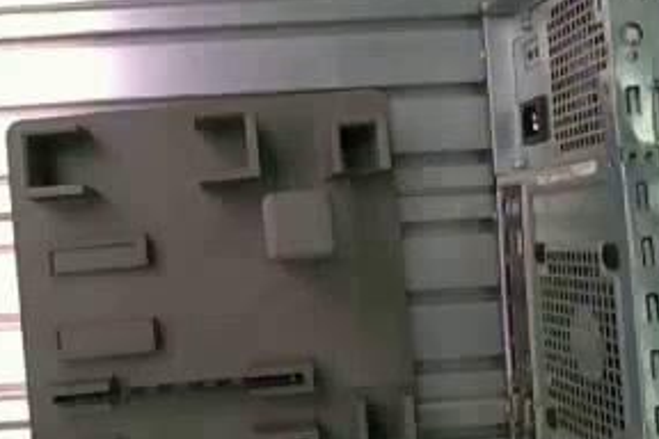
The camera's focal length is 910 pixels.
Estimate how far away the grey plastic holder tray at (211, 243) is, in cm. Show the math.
Real span: about 13.7 cm
Edges: (22, 302), (400, 269)
Span in the image = sqrt((400 - 22)^2 + (302 - 269)^2) = 379 px
Distance from the camera = focal length * real span / span in the image = 910 * 13.7 / 379 = 32.9 cm
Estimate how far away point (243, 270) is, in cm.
33.0
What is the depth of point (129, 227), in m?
0.329
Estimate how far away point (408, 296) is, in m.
0.333
